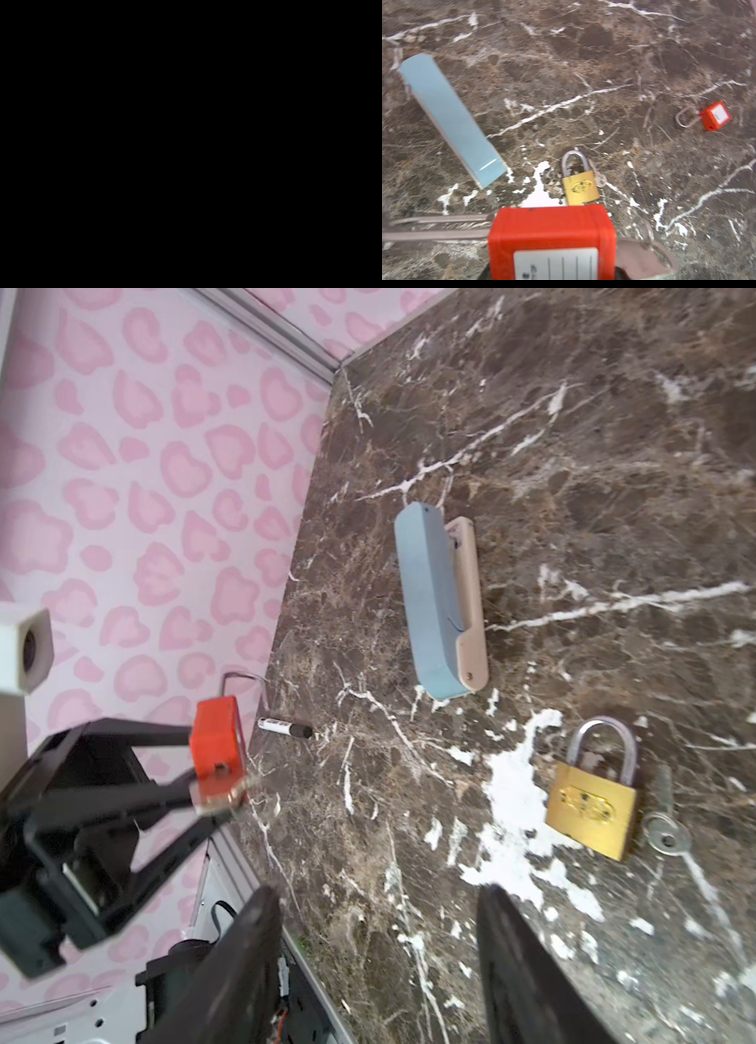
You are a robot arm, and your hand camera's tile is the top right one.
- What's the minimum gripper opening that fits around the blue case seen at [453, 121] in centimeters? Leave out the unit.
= 3.6
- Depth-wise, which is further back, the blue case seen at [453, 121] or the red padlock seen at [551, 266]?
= blue case
